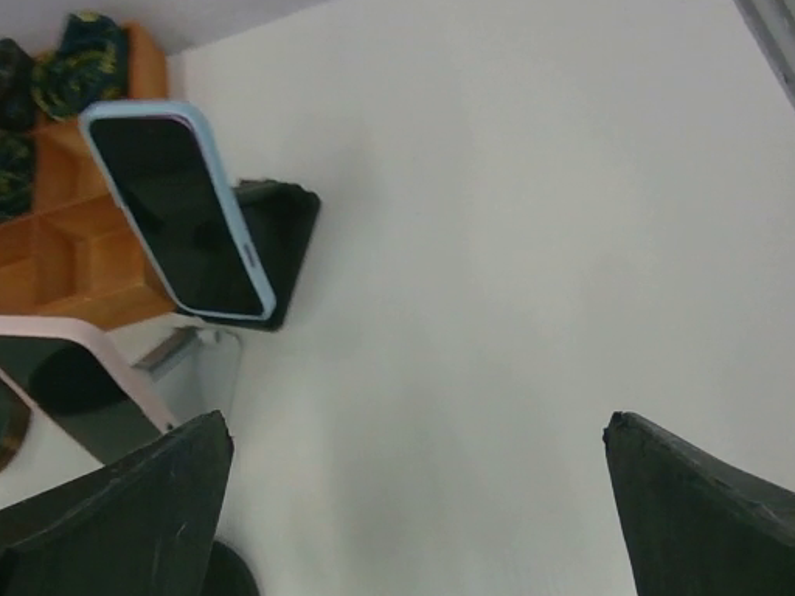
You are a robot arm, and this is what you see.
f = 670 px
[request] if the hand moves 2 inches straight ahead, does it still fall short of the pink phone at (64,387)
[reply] yes
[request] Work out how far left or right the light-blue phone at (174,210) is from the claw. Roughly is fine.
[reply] 6 inches left
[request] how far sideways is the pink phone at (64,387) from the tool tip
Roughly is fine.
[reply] 8 inches left
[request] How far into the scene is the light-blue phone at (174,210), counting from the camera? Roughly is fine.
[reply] 16 inches
